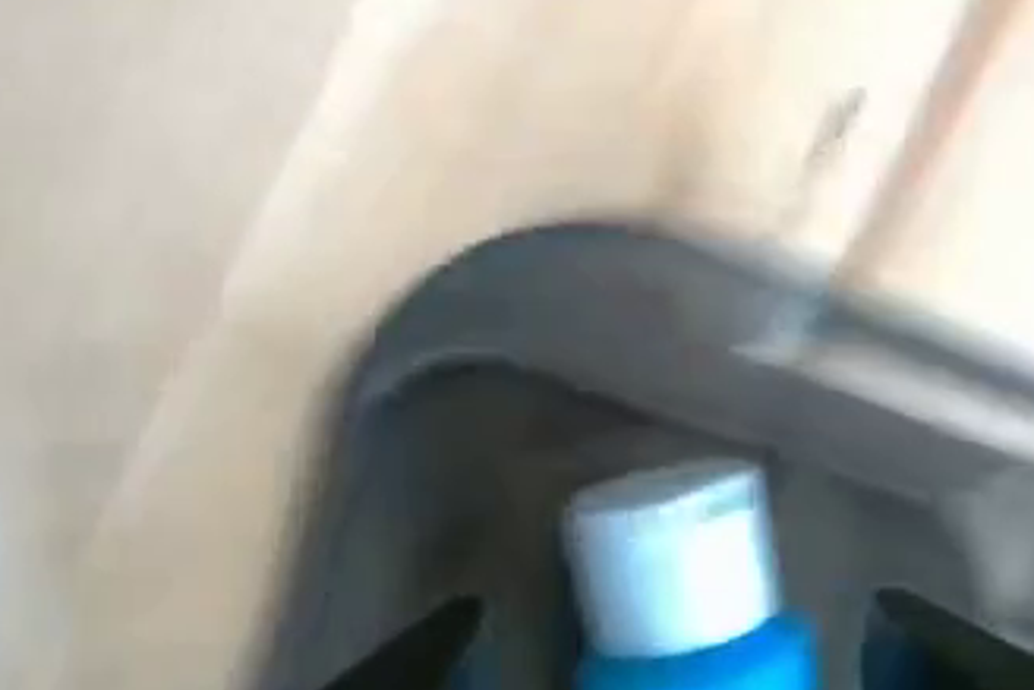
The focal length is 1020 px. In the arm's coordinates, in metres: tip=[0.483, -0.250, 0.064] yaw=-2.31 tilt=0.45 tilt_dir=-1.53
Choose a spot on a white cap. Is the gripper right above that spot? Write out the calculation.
White cap: at (663, 530)
Spot straight below the gripper: (598, 579)
Gap right in the image ≈ 0.007 m
Gap up in the image ≈ 0.007 m
Image right, in the arm's axes = (cos(yaw), sin(yaw)) = (cos(-2.31), sin(-2.31)) = (-0.674, -0.739)
Image up, in the arm's axes = (-sin(yaw), cos(yaw)) = (0.739, -0.674)
Move = gap right * image right + gap up * image up = 0.007 * (-0.674, -0.739) + 0.007 * (0.739, -0.674) = (0.000, -0.010) m
New position = tip + move = (0.483, -0.250) + (0.000, -0.010) = (0.483, -0.260) m
Length of the move = sqrt(0.000^2 + (-0.010)^2) = 0.010 m
Lined up (within 0.02 m)? 0.010 < 0.02, so yes
